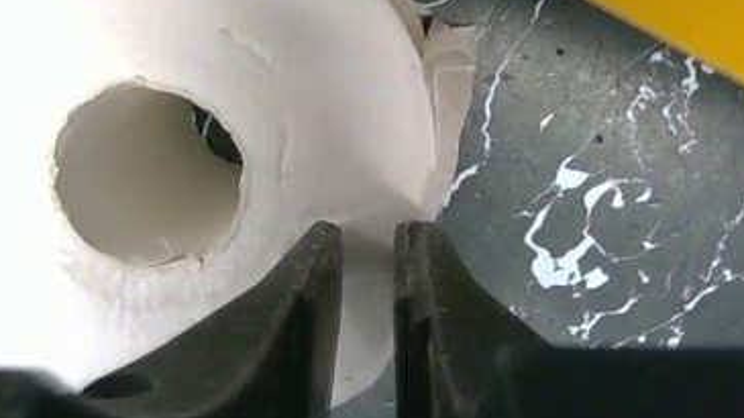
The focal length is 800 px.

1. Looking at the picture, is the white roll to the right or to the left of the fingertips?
left
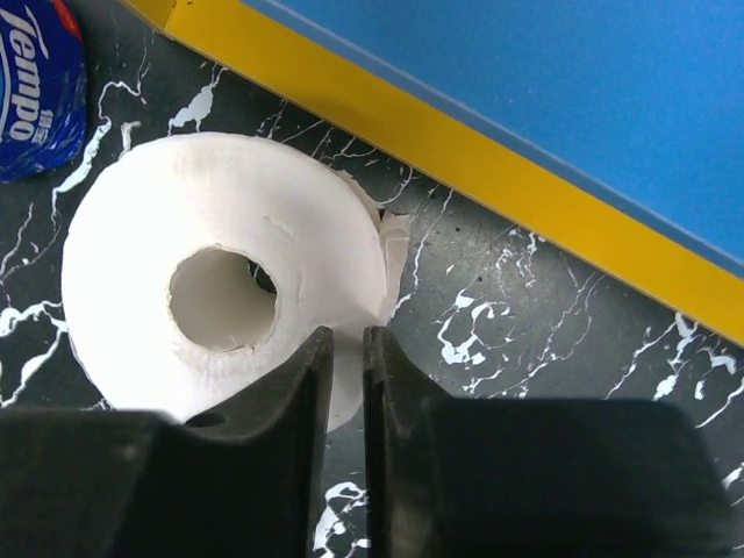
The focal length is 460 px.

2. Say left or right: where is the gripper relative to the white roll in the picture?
right
